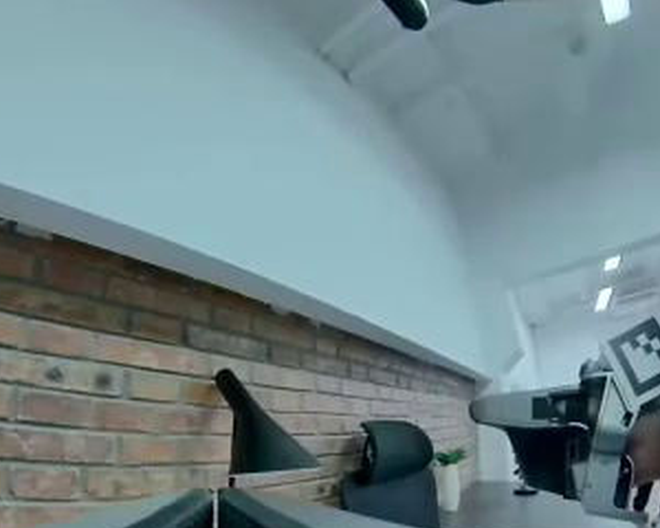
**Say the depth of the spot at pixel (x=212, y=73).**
The camera sees the spot at pixel (x=212, y=73) at a depth of 80.1 centimetres.

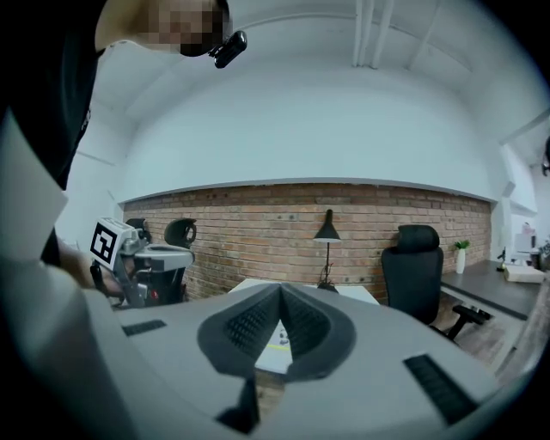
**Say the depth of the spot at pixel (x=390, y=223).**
The camera sees the spot at pixel (x=390, y=223) at a depth of 73.0 centimetres.

